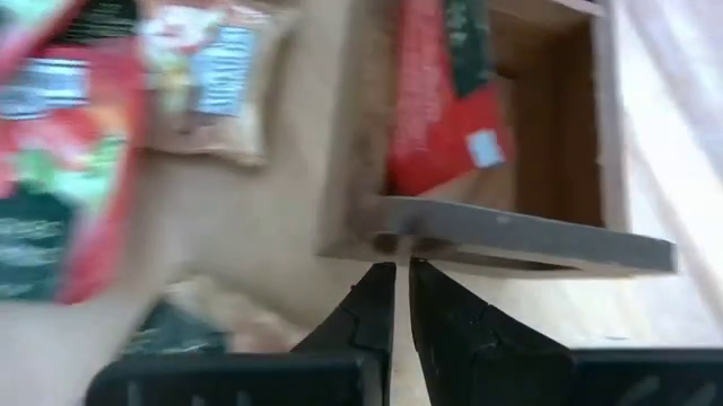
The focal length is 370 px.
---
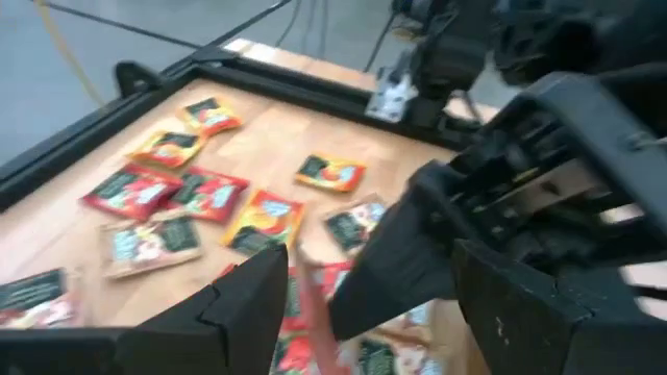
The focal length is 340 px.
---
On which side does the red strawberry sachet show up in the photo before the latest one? left
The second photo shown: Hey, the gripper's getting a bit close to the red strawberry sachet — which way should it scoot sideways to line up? left
